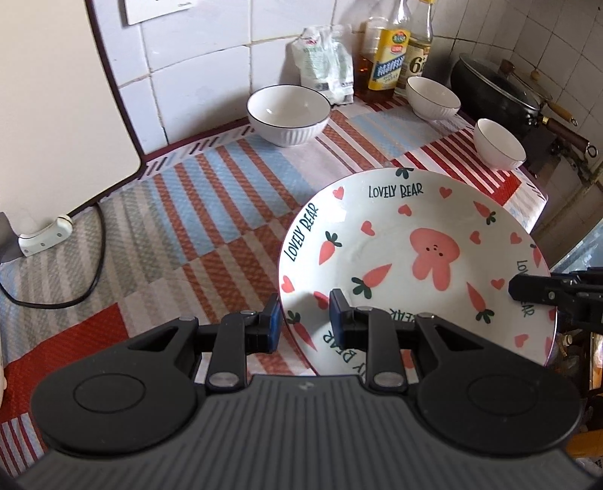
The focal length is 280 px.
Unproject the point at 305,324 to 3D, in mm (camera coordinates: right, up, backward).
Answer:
(1, -48, -141)

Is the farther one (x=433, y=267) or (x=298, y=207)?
(x=298, y=207)

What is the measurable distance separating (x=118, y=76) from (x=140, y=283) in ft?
0.85

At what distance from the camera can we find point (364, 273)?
0.593ft

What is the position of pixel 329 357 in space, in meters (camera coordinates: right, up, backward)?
(0.013, -0.064, -0.134)

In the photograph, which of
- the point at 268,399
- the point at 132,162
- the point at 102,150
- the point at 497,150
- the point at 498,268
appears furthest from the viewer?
the point at 497,150

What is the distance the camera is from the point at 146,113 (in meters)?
0.33

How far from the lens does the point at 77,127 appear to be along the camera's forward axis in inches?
9.19

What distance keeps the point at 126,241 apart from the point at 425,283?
32.5 cm

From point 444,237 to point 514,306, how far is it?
77mm

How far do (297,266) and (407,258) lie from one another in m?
0.08

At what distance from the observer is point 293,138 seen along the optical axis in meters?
0.36

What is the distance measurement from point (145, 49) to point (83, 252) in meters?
0.27

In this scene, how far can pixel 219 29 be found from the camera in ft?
0.96

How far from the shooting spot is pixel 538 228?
1055 mm

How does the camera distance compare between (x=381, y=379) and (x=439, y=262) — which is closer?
(x=381, y=379)

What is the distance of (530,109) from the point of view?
44.2 centimetres

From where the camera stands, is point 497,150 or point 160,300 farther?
point 497,150

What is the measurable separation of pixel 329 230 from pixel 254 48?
0.33 metres

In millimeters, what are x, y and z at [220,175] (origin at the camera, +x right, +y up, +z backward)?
(-112, 77, -360)

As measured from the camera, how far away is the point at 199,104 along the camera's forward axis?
14.75 inches

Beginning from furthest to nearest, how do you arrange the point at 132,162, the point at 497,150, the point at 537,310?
the point at 497,150 → the point at 132,162 → the point at 537,310

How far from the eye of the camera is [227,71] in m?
0.36
